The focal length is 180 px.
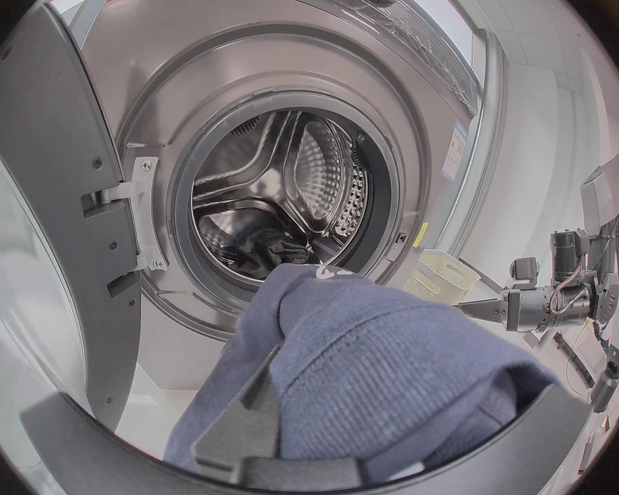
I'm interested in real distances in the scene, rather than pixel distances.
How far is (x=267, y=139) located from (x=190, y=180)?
1.044 feet

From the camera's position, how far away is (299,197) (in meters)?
0.496

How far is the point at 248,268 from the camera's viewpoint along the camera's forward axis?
350 millimetres

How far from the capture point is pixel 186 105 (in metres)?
0.113

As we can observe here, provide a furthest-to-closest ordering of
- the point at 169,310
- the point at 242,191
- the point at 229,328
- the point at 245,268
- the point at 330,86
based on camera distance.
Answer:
the point at 242,191 > the point at 245,268 > the point at 229,328 > the point at 169,310 > the point at 330,86

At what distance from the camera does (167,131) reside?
0.117 meters

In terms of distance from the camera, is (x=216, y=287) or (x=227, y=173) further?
(x=227, y=173)

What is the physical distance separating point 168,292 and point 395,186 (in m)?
0.354

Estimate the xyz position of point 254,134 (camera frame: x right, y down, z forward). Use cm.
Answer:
(-13.1, -27.6, 38.1)

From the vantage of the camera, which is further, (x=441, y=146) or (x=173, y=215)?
(x=441, y=146)

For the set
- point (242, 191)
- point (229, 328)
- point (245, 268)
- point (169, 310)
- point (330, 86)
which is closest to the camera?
point (330, 86)

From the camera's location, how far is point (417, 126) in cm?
20.5

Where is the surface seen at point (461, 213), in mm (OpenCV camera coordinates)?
(1555, -351, 1486)

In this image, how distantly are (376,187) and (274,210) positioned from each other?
0.295 meters

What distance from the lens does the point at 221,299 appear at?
22.8 centimetres

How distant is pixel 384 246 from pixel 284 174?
12.12 inches

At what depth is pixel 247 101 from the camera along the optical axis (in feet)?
0.427

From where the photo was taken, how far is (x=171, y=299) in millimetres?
203

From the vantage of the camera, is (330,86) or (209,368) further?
(209,368)

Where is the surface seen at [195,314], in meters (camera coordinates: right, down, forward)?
(-0.170, 0.100, 0.228)

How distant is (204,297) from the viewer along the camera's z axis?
0.719 ft

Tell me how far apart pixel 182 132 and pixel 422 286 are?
724 mm

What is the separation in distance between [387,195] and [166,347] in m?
0.448
